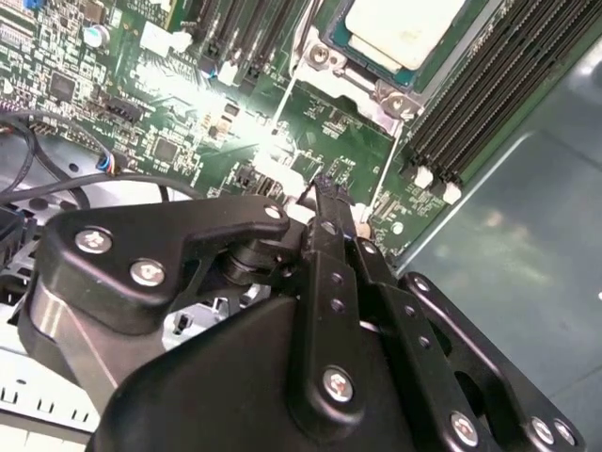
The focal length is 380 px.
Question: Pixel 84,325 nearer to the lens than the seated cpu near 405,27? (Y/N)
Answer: Y

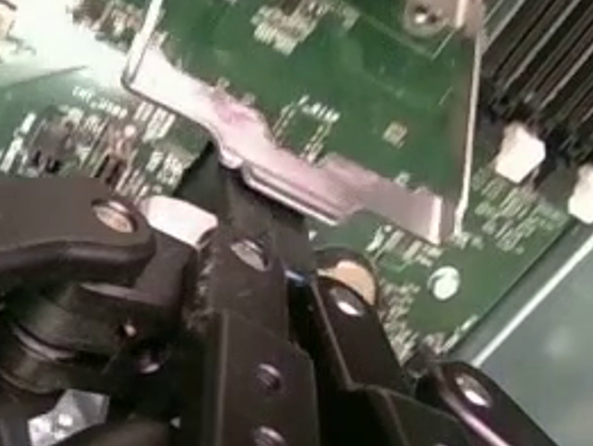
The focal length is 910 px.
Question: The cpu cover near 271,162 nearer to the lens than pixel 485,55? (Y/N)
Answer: Y

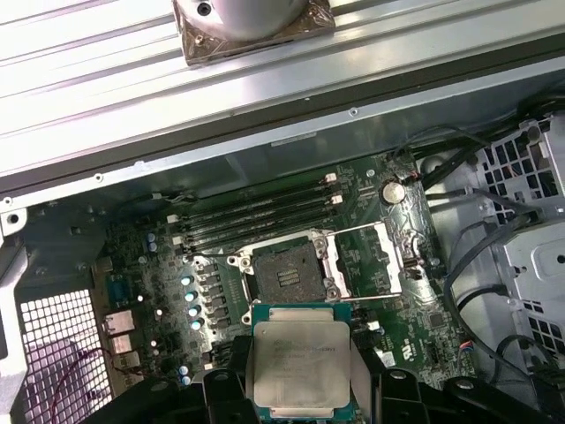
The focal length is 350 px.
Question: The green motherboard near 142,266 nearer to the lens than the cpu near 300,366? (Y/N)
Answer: N

